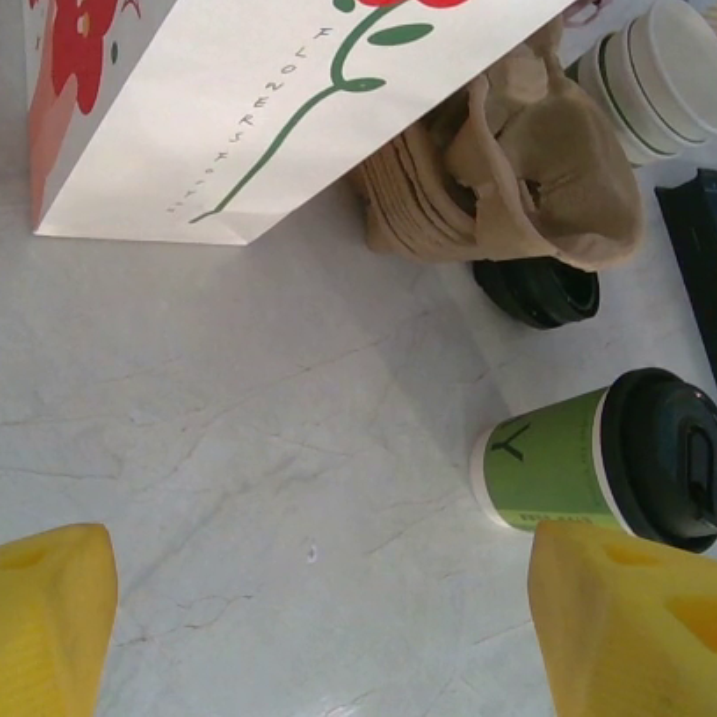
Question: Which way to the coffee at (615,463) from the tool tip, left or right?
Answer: right

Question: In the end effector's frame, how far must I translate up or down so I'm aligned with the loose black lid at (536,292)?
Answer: down: 4.3 inches

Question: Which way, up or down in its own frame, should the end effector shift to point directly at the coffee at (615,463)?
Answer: down

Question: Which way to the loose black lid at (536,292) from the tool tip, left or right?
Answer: right

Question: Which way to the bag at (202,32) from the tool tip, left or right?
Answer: left

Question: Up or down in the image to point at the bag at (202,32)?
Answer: up

